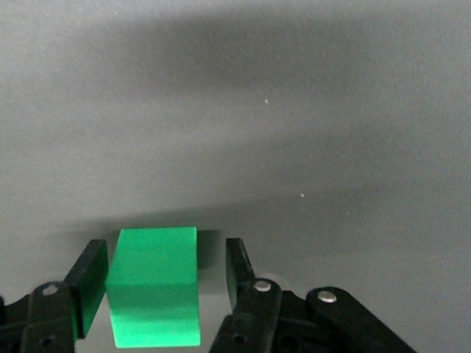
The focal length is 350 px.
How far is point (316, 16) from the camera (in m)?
0.13
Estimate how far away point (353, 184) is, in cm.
15.0
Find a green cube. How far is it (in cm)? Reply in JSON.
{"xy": [155, 285], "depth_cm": 12.7}
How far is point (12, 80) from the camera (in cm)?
13.6
